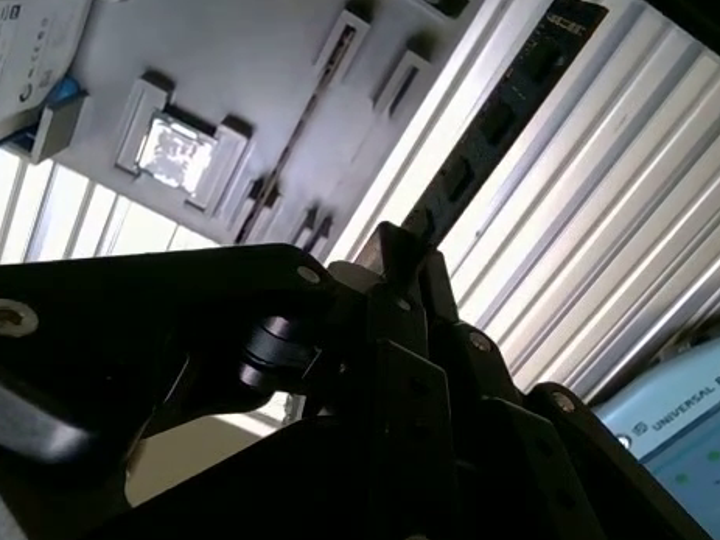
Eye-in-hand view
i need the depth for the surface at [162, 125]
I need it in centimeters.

approx. 33.4 centimeters

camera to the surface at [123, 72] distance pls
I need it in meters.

approx. 0.332 meters

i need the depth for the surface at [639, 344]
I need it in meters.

approx. 0.404 meters

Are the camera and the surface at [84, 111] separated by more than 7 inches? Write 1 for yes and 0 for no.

1

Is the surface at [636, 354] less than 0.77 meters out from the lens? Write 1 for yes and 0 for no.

1

